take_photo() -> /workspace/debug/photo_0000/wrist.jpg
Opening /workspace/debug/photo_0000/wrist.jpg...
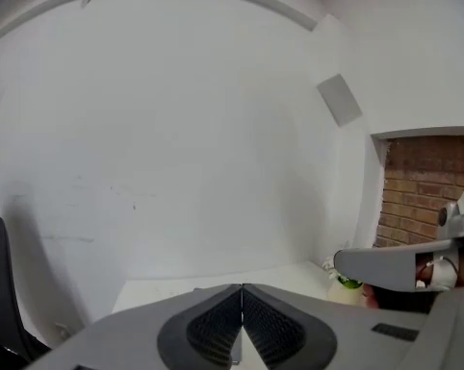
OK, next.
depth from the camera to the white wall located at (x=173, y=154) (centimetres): 45.5
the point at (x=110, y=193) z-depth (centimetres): 39.8
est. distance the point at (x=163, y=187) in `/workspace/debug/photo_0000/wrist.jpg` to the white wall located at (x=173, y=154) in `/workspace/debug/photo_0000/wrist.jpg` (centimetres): 10.5
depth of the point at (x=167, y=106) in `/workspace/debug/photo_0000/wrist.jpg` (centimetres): 44.8
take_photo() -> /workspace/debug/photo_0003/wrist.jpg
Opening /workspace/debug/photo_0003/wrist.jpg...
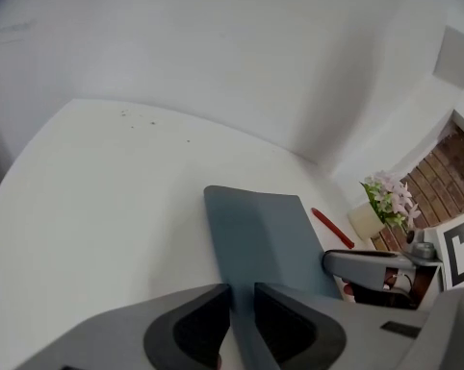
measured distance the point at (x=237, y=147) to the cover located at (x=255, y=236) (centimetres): 18.4
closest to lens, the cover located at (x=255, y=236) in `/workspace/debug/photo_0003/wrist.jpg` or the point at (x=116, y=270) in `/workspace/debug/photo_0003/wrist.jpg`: point at (x=116, y=270) in `/workspace/debug/photo_0003/wrist.jpg`
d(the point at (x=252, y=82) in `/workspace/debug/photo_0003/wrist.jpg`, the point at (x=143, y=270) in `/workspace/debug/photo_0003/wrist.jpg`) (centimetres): 34.9
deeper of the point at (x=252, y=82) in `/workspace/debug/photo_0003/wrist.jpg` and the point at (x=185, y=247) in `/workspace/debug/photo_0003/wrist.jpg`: point at (x=252, y=82) in `/workspace/debug/photo_0003/wrist.jpg`
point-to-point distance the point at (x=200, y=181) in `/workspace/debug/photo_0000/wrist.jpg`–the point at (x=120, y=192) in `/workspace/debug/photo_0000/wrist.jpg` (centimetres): 26.2
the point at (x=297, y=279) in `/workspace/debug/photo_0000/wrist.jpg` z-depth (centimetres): 45.5
